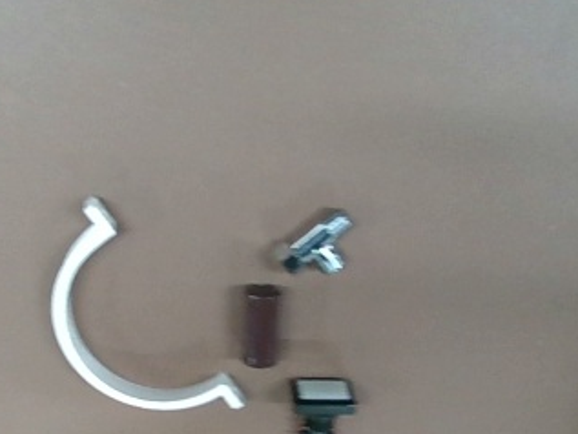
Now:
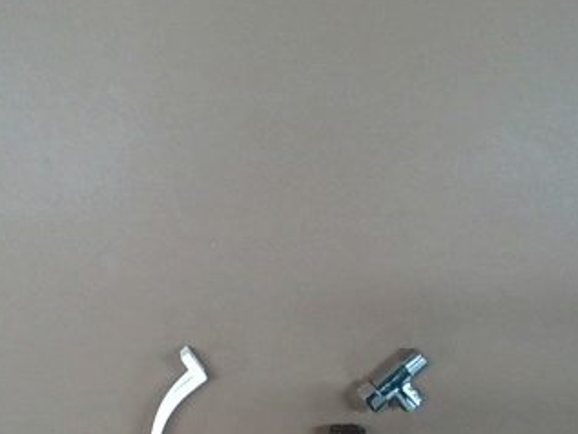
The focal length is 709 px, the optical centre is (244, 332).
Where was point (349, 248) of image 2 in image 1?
[272, 94]
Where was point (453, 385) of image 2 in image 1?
[377, 248]
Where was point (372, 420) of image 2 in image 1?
[290, 281]
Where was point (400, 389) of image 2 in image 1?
[320, 251]
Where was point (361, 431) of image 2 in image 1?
[278, 292]
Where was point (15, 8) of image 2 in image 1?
out of view
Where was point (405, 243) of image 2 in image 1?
[335, 91]
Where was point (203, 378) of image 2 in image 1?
[112, 231]
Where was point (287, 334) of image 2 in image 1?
[202, 187]
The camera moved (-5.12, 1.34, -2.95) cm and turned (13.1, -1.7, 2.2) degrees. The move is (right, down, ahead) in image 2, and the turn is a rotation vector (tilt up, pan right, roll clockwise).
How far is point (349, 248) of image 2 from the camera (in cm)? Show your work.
In image 1: (272, 94)
Lens distortion: small
Corrected for the turn = (272, 94) rotated by (-13.1, 1.7, -2.2) degrees = (286, 263)
Parallax in x = 286 - 349 = -63 px
Pixels from centre = 286 - 244 = 42 px
Depth = (focal length * move right - pixels from centre * move ahead) / parallax = (709 * (-5.12) - 42 * (-2.95)) / (-63) = (-3630.08 - (-123.9)) / (-63) = -3506.18 / (-63) = 55.7 cm
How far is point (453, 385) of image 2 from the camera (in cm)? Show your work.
In image 1: (377, 248)
Lens distortion: small
Corrected for the turn = (377, 248) rotated by (-13.1, 1.7, -2.2) degrees = (399, 405)
Parallax in x = 399 - 453 = -54 px
Pixels from centre = 399 - 244 = 155 px
Depth = (focal length * move right - pixels from centre * move ahead) / parallax = (709 * (-5.12) - 155 * (-2.95)) / (-54) = (-3630.08 - (-457.25)) / (-54) = -3172.83 / (-54) = 58.8 cm
